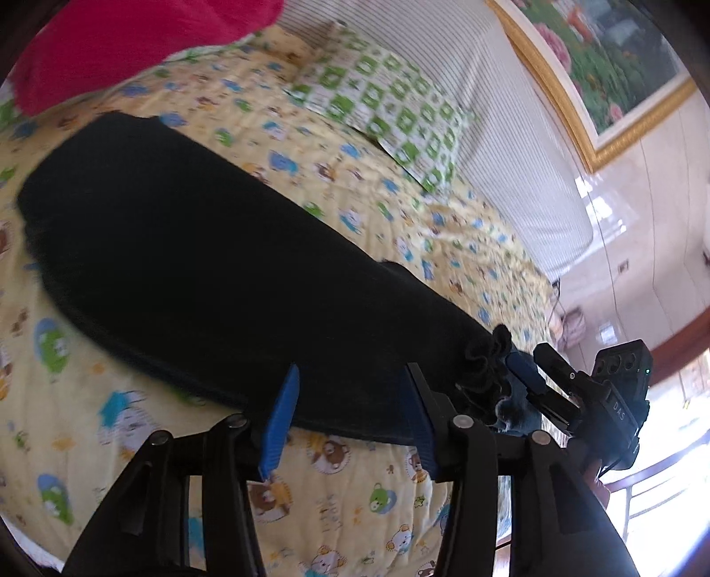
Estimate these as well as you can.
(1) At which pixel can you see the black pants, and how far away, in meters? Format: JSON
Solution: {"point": [187, 249], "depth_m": 0.130}
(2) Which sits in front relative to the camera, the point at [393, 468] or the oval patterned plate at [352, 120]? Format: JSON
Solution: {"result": null}
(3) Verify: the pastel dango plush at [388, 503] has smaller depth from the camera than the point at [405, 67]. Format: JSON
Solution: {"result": null}
